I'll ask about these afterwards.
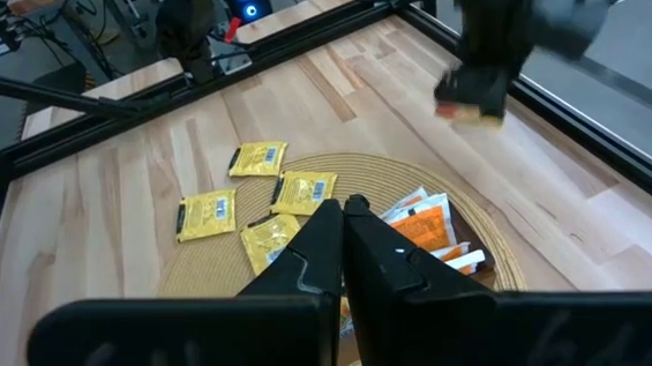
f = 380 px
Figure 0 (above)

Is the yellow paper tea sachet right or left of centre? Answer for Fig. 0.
Left
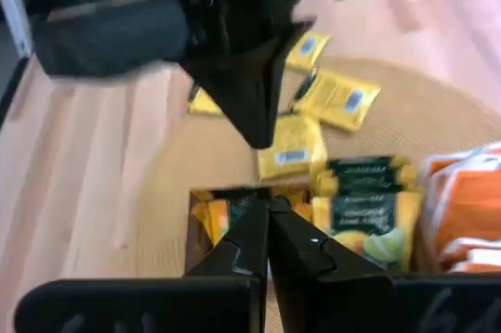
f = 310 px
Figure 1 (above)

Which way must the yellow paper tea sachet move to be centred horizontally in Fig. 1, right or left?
Left
